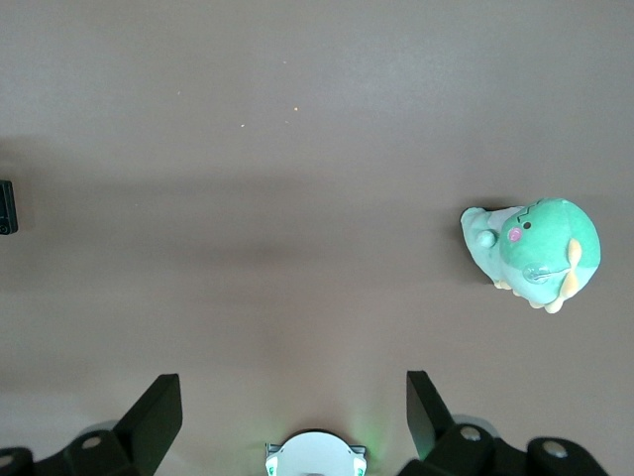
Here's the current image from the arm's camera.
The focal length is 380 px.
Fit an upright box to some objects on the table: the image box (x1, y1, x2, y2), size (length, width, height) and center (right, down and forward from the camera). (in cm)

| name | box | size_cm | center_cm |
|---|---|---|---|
| teal plush toy | [461, 198, 600, 313] | [13.4, 9.1, 18.1] | [25.9, 0.4, 49.7] |

